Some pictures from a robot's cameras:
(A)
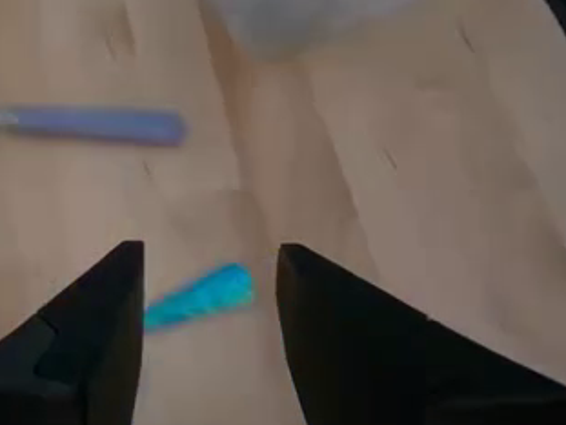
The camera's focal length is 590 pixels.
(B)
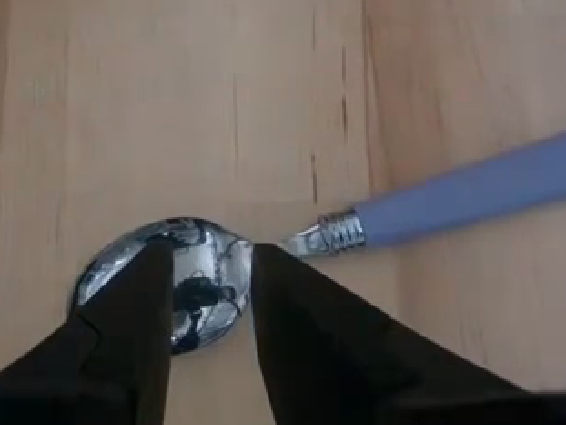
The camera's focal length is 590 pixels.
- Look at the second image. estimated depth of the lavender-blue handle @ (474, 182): 17.9 cm
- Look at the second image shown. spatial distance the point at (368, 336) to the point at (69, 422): 4.6 cm
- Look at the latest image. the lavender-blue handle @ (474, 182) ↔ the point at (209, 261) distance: 7.9 cm
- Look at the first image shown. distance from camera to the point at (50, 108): 29.5 cm
